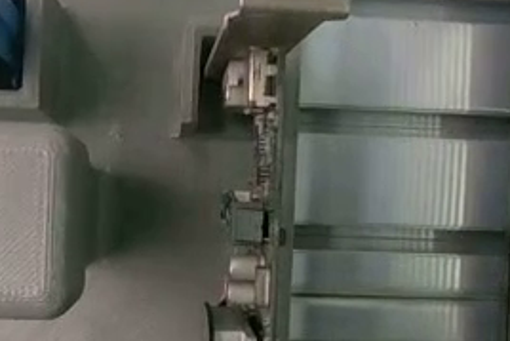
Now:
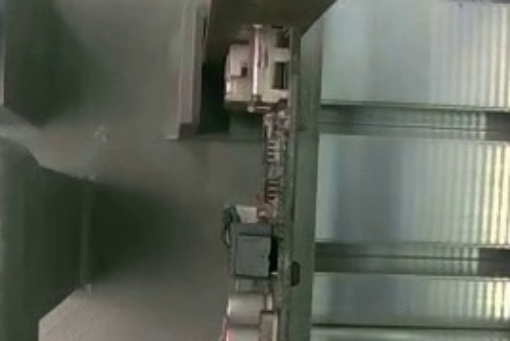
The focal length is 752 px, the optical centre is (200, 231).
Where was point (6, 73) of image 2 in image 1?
[41, 81]
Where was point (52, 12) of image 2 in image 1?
[73, 30]
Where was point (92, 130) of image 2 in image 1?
[106, 129]
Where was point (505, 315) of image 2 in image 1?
[455, 285]
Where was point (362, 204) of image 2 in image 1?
[334, 192]
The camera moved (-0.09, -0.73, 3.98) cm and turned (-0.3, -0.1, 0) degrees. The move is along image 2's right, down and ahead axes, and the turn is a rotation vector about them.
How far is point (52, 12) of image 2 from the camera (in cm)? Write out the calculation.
Same point in image 1: (73, 30)
Lens distortion: small
With the camera's turn undone = (73, 30) rotated by (0.3, 0.1, 0) degrees = (74, 26)
Parallax in x = 74 - 52 = 22 px
Pixels from centre = 74 - 200 = -126 px
Depth = (focal length × move right - pixels from centre × move ahead) / parallax = (752 × (-0.09) - (-126) × 3.98) / 22 = (-67.68 - (-501.48)) / 22 = 433.8 / 22 = 19.7 cm
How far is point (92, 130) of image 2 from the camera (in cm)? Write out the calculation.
Same point in image 1: (106, 129)
Lens distortion: small
With the camera's turn undone = (106, 129) rotated by (0.3, 0.1, 0) degrees = (107, 125)
Parallax in x = 107 - 92 = 15 px
Pixels from centre = 107 - 200 = -93 px
Depth = (focal length × move right - pixels from centre × move ahead) / parallax = (752 × (-0.09) - (-93) × 3.98) / 15 = (-67.68 - (-370.14)) / 15 = 302.46 / 15 = 20.2 cm
